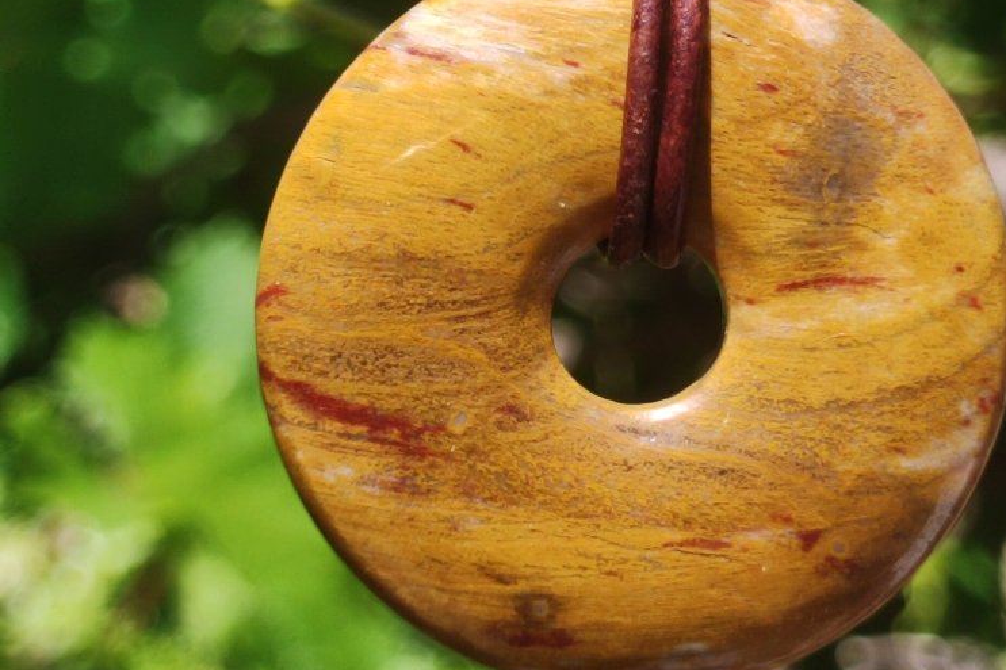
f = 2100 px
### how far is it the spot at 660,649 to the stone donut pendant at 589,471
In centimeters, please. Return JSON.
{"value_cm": 1.0}

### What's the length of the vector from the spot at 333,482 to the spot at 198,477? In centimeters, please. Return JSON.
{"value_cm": 5.3}

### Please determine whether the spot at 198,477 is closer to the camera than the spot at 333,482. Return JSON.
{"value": false}

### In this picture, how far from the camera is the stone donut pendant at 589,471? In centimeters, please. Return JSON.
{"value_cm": 11.2}

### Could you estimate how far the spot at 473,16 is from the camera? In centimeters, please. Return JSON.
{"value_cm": 11.3}

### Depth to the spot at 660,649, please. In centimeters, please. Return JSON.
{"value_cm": 11.1}

